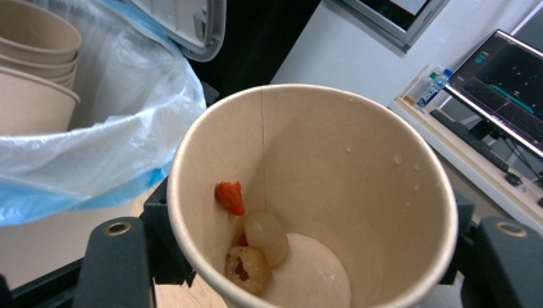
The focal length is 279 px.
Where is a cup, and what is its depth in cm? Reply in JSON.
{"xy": [320, 192], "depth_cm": 13.4}
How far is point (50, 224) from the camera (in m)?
0.263
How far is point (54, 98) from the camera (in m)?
0.196
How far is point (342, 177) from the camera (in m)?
0.119
